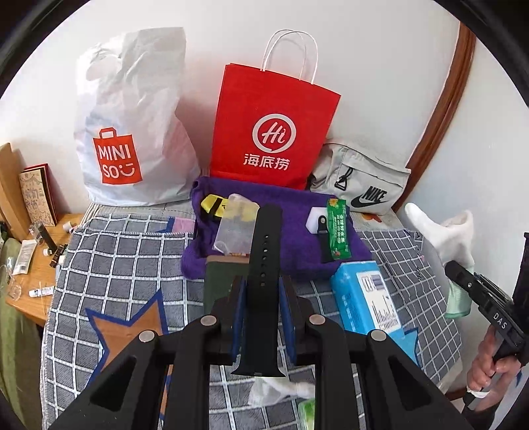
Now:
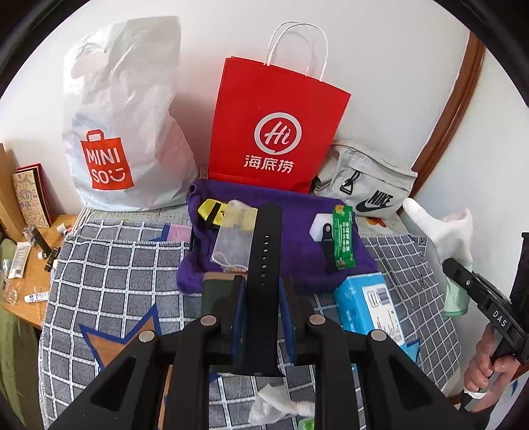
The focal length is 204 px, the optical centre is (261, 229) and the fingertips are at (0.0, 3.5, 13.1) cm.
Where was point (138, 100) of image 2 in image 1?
[148, 101]
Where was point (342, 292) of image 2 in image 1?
[338, 279]
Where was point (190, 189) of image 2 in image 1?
[194, 185]
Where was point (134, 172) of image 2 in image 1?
[143, 167]
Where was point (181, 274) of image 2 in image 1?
[185, 261]
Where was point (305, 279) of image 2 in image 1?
[302, 267]
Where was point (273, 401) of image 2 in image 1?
[273, 382]
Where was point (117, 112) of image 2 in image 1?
[128, 112]
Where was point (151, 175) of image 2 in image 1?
[159, 170]
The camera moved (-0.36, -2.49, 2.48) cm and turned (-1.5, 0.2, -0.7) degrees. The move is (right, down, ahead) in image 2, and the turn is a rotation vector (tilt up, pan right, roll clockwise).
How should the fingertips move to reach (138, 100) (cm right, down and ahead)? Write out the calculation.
Match in image 1: (148, 101)
Lens distortion: too large to triangulate
Depth ≈ 17.6 cm
Right of the camera ≈ -14.9 cm
Down from the camera ≈ -15.8 cm
Offset = (right, down, depth) - fingertips = (-14.9, -15.8, 17.6) - (0.0, 3.5, 13.1) = (-14.9, -19.3, 4.5) cm
Would closing now pinch that exact spot? no
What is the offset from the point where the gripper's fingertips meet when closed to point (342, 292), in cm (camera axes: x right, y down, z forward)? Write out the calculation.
Match in image 1: (338, 279)
Lens distortion: too large to triangulate
Depth ≈ 30.3 cm
Right of the camera ≈ 13.4 cm
Down from the camera ≈ 10.3 cm
Offset = (right, down, depth) - fingertips = (13.4, 10.3, 30.3) - (0.0, 3.5, 13.1) = (13.4, 6.8, 17.2) cm
Would closing now pinch that exact spot? no
